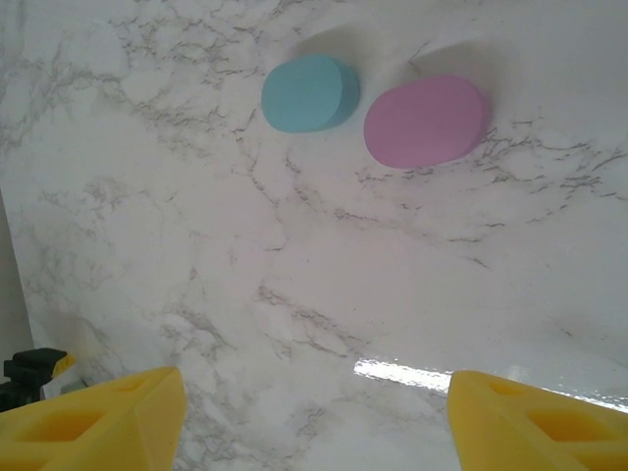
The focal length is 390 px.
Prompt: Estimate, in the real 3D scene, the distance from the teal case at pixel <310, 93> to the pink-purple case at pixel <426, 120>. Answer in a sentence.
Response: The vector from the teal case at pixel <310, 93> to the pink-purple case at pixel <426, 120> has a length of 7.0 cm.

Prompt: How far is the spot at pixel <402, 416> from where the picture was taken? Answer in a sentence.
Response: The estimated depth of the spot at pixel <402, 416> from the camera is 24.6 cm.

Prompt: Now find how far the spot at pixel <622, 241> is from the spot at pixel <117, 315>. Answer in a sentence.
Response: The 3D distance between the spot at pixel <117, 315> and the spot at pixel <622, 241> comes to 46.9 cm.

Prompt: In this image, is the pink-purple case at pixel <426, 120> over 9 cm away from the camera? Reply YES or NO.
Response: YES

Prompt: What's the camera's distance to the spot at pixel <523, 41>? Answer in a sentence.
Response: The camera is separated from the spot at pixel <523, 41> by 17.6 cm.

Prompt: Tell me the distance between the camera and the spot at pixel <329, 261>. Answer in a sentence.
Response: In camera coordinates, the spot at pixel <329, 261> has a depth of 26.0 cm.

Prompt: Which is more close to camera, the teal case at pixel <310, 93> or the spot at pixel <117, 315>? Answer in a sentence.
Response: Between the teal case at pixel <310, 93> and the spot at pixel <117, 315>, the lens is nearest to the teal case at pixel <310, 93>.

